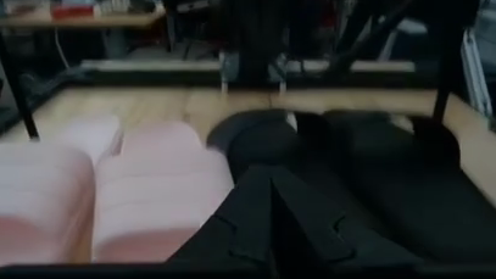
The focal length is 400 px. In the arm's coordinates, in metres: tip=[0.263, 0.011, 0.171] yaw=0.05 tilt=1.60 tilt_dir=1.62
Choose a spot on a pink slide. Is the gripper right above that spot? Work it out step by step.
Pink slide: at (165, 184)
Where the gripper would land: below the image
Gap right in the image ~ -0.054 m
Gap up in the image ~ 0.135 m
Image right, in the arm's axes = (cos(yaw), sin(yaw)) = (cos(0.05), sin(0.05)) = (0.999, 0.050)
Image up, in the arm's axes = (-sin(yaw), cos(yaw)) = (-0.050, 0.999)
Move = gap right * image right + gap up * image up = -0.054 * (0.999, 0.050) + 0.135 * (-0.050, 0.999) = (-0.061, 0.132) m
Target = tip + move = (0.263, 0.011) + (-0.061, 0.132) = (0.202, 0.143) m
Distance to move = sqrt((-0.061)**2 + 0.132**2) = 0.145 m
Lined up (within 0.02 m)? 0.145 >= 0.02, so no
